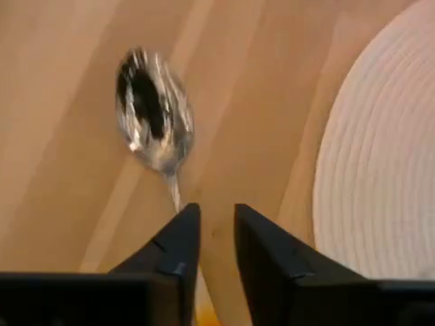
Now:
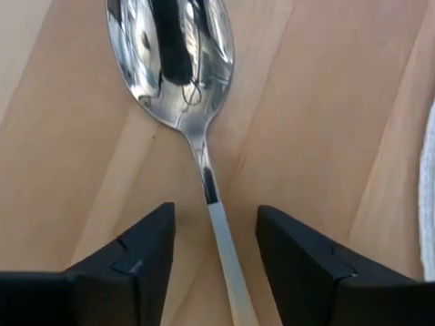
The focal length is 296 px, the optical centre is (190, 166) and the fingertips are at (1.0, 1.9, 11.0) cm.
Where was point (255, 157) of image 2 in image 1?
[208, 189]
